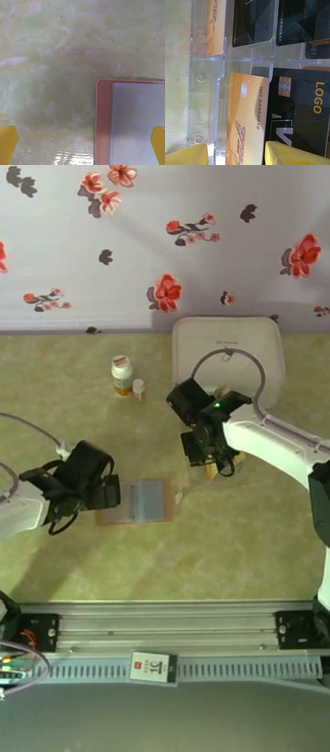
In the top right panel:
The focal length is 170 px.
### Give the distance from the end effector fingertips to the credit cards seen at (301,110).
My estimate: 0.041 m.

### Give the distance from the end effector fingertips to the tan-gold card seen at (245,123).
My estimate: 0.024 m.

